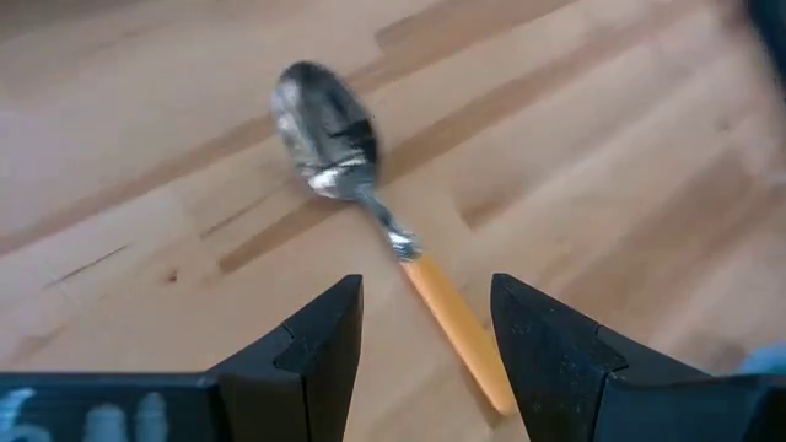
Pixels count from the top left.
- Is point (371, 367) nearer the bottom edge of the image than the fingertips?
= yes
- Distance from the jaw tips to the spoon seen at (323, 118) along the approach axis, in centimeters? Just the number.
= 7.7
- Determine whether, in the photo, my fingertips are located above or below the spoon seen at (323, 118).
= below
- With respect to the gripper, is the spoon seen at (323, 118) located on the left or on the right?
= left
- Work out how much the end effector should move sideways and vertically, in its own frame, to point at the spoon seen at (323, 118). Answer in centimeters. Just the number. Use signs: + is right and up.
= [-4.1, 4.0]
